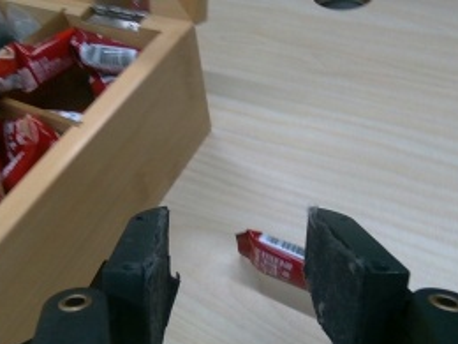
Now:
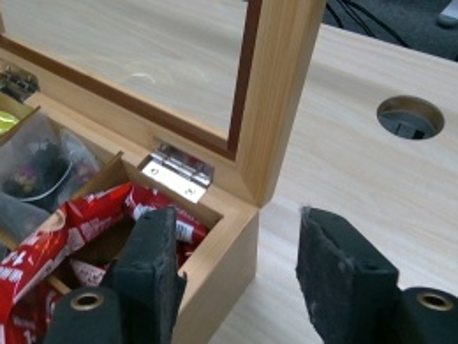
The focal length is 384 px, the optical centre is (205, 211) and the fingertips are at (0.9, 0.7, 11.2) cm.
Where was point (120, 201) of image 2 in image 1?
[66, 43]
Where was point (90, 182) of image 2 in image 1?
[36, 34]
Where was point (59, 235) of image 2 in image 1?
[9, 63]
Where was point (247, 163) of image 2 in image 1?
out of view
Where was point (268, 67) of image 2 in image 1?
out of view
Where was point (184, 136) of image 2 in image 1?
out of view
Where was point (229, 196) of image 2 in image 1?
[167, 19]
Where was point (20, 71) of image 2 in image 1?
out of view
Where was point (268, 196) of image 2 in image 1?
[203, 15]
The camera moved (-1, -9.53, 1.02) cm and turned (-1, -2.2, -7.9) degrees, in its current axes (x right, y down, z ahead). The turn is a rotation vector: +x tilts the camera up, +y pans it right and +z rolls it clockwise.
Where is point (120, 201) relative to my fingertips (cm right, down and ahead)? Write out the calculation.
Same point in image 1: (66, 43)
Lens distortion: small
With the camera's turn undone = (66, 43) rotated by (1, 2.2, 7.9) degrees = (106, 21)
Parallax in y = 21 - 201 = -180 px
Pixels from centre = 21 - 211 = -190 px
Depth = (focal length * move down - pixels from centre * move ahead) / parallax = (384 * (-9.53) - (-190) * 1.02) / (-180) = (-3659.52 - (-193.8)) / (-180) = -3465.72 / (-180) = 19.3 cm
Right of the camera = (x - centre x) * depth / focal length = (120 - 205) * 19.3 / 384 = -4.3 cm
Down from the camera = (y - centre y) * depth / focal length = (201 - 211) * 19.3 / 384 = -0.5 cm
From the fingertips = (right, down, depth) - fingertips = (-4.3, -0.5, 19.3) - (0.9, 0.7, 11.2) = (-5.2, -1.2, 8.1) cm
Would closing now pinch that exact spot? no
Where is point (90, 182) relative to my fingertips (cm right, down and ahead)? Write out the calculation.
Same point in image 1: (36, 34)
Lens distortion: small
With the camera's turn undone = (36, 34) rotated by (1, 2.2, 7.9) degrees = (78, 8)
Parallax in y = 8 - 182 = -174 px
Pixels from centre = 8 - 211 = -203 px
Depth = (focal length * move down - pixels from centre * move ahead) / parallax = (384 * (-9.53) - (-203) * 1.02) / (-174) = (-3659.52 - (-207.06)) / (-174) = -3452.46 / (-174) = 19.8 cm
Right of the camera = (x - centre x) * depth / focal length = (90 - 205) * 19.8 / 384 = -5.9 cm
Down from the camera = (y - centre y) * depth / focal length = (182 - 211) * 19.8 / 384 = -1.5 cm
From the fingertips = (right, down, depth) - fingertips = (-5.9, -1.5, 19.8) - (0.9, 0.7, 11.2) = (-6.8, -2.2, 8.6) cm
Would closing now pinch that exact spot? no
